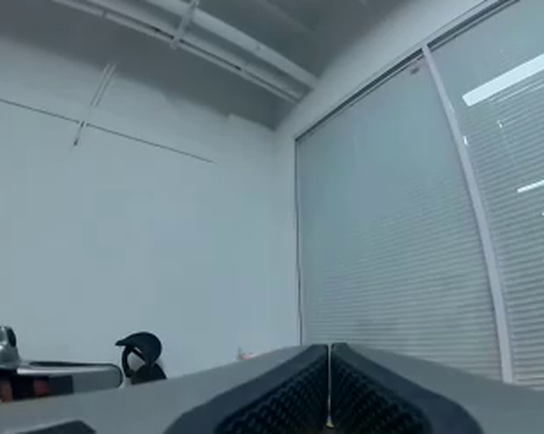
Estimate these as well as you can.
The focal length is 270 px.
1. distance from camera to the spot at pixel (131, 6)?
1.36 m
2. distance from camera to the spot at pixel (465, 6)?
0.90 m
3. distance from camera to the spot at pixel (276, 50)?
2.33 m
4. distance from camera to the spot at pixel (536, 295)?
0.57 m
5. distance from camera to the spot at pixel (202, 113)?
1.98 m
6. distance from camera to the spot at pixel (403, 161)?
1.14 m
